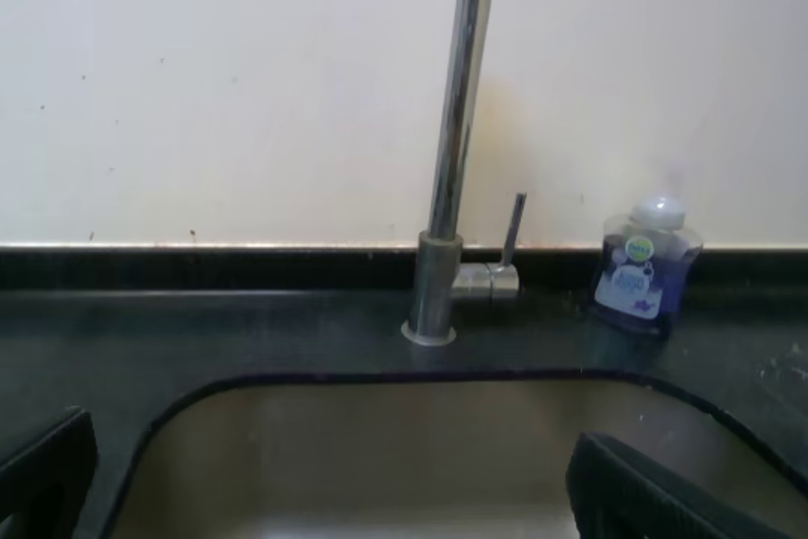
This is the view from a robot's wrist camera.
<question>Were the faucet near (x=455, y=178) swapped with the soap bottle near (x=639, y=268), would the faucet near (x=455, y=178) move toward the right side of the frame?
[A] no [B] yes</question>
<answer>[B]</answer>
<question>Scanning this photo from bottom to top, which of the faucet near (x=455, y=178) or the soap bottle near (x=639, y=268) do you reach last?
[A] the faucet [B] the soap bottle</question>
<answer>[A]</answer>
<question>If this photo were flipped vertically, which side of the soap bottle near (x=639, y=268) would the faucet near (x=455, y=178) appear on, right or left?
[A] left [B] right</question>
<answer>[A]</answer>
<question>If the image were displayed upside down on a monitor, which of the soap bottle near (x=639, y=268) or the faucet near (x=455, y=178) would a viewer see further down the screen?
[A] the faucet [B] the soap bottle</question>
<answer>[A]</answer>
